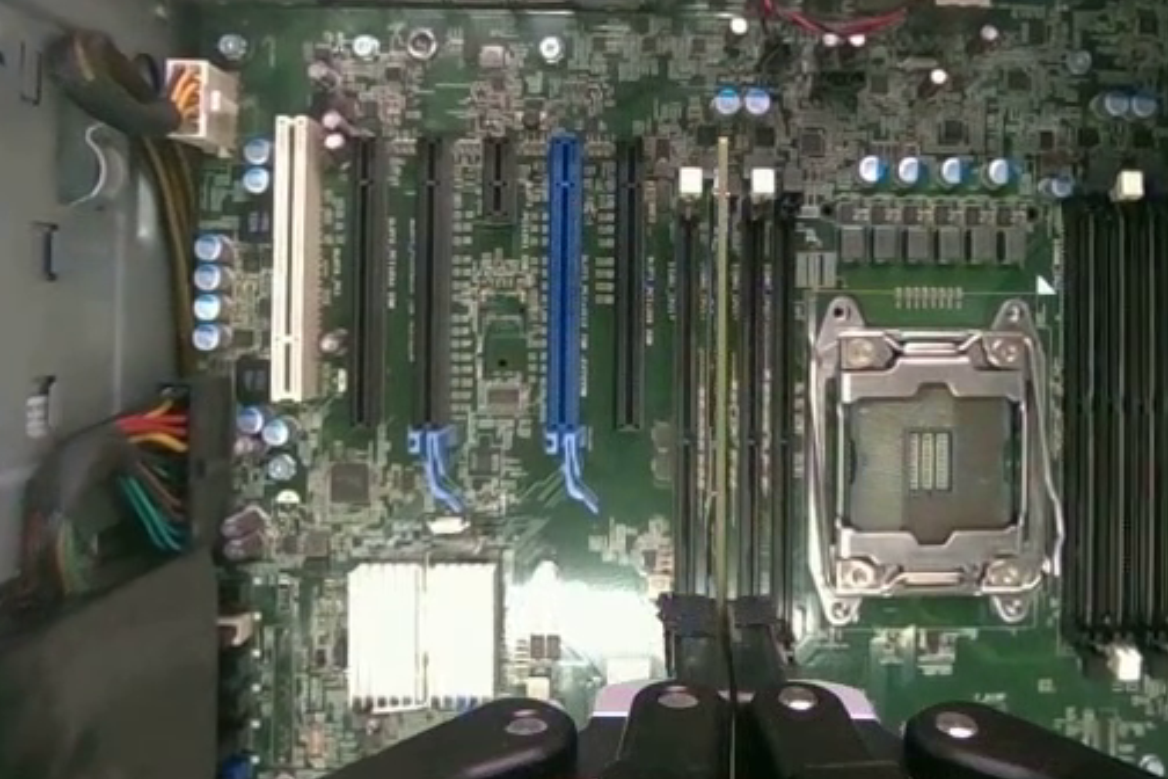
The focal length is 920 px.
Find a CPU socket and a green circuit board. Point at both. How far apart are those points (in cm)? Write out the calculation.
CPU socket: pixel (932, 497), depth ≈ 28.8 cm
Green circuit board: pixel (972, 84), depth ≈ 29.4 cm
Gap across the image ≈ 13.3 cm
Depth gap = 29.4 - 28.8 = 0.6 cm
Straight-line distance = √(gap across the image² + depth gap²) = √(13.3² + 0.6²) = 13.3 cm
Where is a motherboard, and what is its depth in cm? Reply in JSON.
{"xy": [608, 311], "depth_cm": 28.8}
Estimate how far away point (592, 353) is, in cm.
28.7
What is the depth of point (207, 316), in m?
0.275
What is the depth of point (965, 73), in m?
0.294
